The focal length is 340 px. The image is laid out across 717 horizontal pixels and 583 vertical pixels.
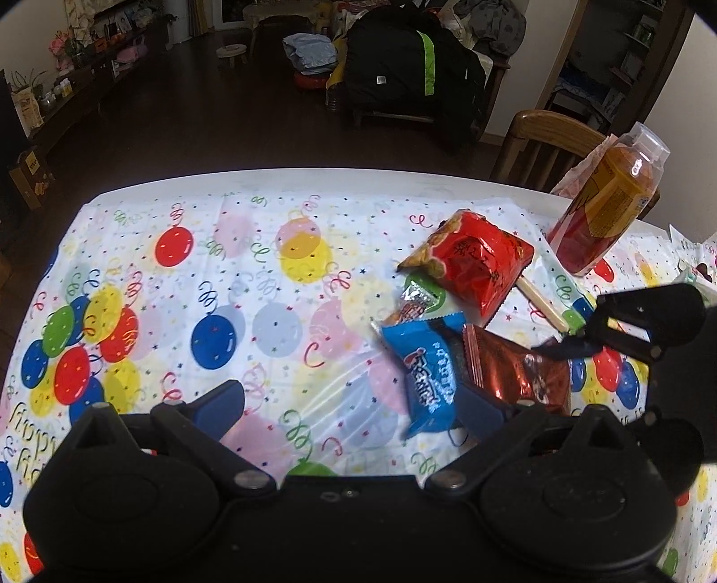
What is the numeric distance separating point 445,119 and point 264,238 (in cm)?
159.1

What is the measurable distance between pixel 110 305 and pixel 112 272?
38 mm

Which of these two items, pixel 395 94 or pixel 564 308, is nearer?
pixel 564 308

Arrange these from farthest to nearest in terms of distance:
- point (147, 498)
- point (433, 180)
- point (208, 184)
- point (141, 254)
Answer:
1. point (433, 180)
2. point (208, 184)
3. point (141, 254)
4. point (147, 498)

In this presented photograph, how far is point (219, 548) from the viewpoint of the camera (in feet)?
0.137

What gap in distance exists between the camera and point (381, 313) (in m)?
0.265

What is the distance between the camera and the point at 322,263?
0.284 metres

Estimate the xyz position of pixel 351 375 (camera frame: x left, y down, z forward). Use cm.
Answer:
(0.1, 5.0, 23.6)

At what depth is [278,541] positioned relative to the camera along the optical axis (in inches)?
1.76

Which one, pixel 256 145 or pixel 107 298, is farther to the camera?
pixel 256 145

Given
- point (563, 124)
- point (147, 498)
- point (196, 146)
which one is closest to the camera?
point (147, 498)

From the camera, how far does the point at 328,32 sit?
230.8 cm

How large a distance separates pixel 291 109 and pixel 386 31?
770mm

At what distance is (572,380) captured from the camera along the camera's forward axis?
9.78 inches

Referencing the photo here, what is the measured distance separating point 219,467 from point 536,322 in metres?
0.293

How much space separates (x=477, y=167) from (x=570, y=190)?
1.055 m

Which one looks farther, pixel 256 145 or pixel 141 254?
pixel 256 145

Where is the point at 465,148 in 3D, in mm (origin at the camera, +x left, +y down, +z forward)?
(-641, -882, 1662)

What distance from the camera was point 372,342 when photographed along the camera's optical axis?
9.86 inches

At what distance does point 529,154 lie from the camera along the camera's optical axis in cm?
62.0

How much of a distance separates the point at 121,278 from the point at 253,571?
11.82 inches

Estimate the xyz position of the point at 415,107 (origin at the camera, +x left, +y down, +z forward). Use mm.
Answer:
(-326, -1012, 1480)

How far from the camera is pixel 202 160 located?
1.420 metres
